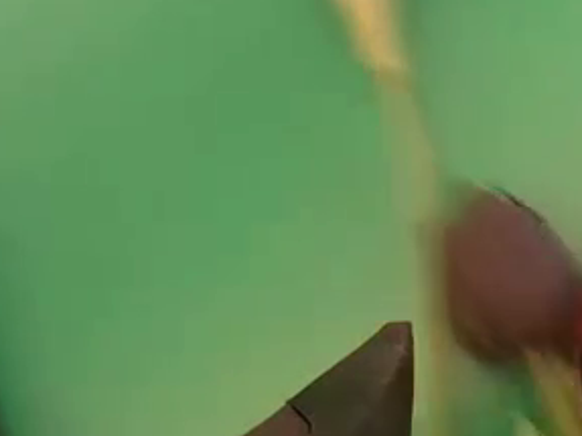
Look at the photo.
Query: Distance of the spot at (414, 226) from the lens?
Result: Around 17.9 cm
Query: Distance of the spot at (234, 420) from the lens?
Result: Around 18.3 cm
Query: Distance of the spot at (382, 33) from the lens?
Result: Around 19.6 cm
